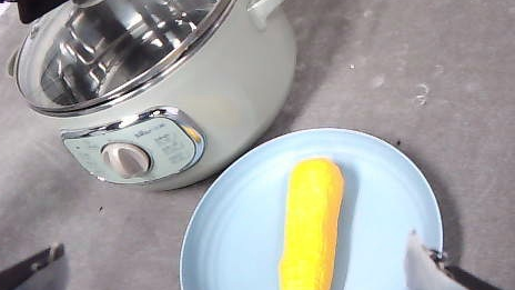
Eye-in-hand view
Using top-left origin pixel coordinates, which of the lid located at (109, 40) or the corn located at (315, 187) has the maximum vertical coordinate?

the corn

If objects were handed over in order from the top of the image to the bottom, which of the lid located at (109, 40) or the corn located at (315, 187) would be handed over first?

the lid

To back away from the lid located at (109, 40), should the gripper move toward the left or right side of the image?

right

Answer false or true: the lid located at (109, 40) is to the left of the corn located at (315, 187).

true

